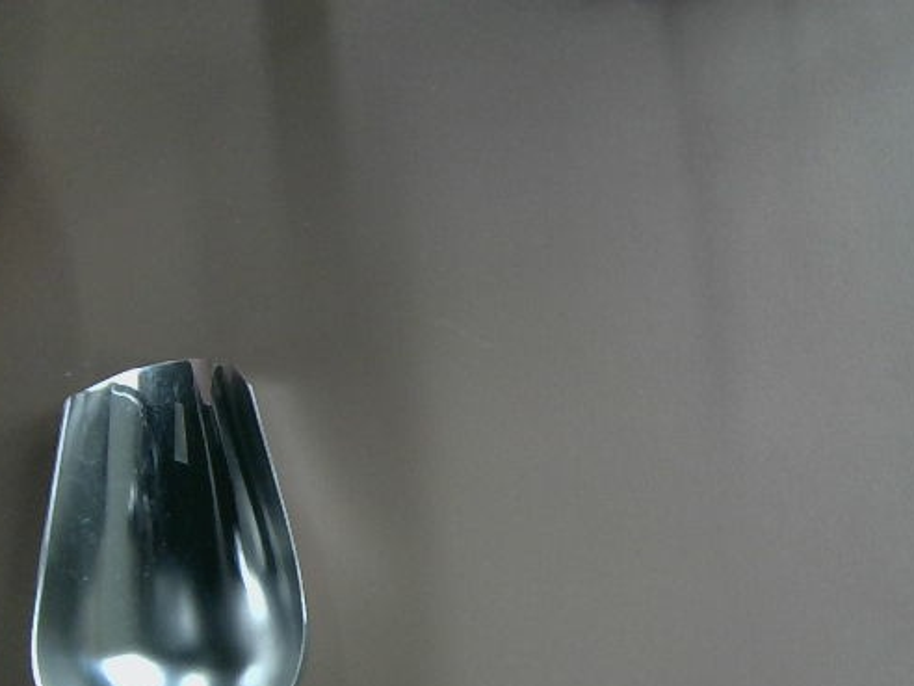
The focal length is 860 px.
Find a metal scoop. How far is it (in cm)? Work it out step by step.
Pixel: (169, 631)
Edges: (36, 608), (304, 639)
Span in the image = √((304 - 36)² + (639 - 608)²) = 270 px
Actual span ≈ 9.2 cm
Distance from the camera = focal length × actual span / span in the image = 860 × 9.2 / 270 = 29.3 cm
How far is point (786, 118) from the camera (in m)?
0.319
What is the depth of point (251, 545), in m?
0.310
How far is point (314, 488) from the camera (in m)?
0.331
